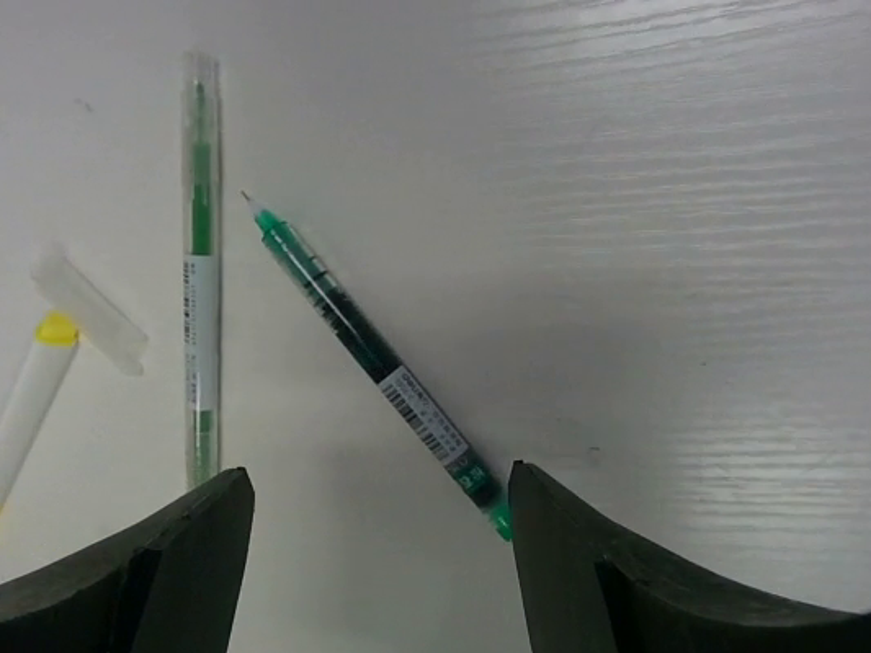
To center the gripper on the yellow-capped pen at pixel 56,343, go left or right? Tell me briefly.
left
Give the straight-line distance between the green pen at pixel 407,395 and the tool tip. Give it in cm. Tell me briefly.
4.0 cm.
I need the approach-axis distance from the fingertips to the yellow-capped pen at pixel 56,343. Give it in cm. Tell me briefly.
The yellow-capped pen at pixel 56,343 is 7.2 cm ahead.
